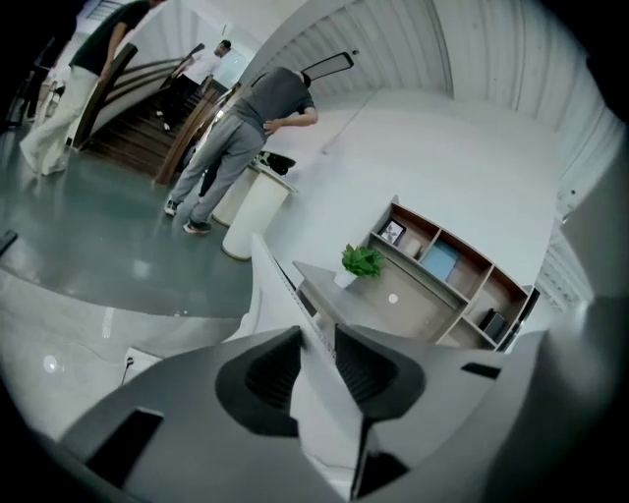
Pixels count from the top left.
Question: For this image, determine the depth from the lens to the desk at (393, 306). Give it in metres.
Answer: 0.725 metres

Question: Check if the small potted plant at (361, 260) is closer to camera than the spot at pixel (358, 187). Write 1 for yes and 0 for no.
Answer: 1

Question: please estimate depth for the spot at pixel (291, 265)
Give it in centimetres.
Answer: 127.0 centimetres

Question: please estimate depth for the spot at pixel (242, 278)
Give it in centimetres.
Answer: 97.8 centimetres

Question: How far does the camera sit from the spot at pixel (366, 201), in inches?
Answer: 39.0 inches

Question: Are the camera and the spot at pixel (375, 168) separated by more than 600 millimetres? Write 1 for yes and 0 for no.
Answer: 1

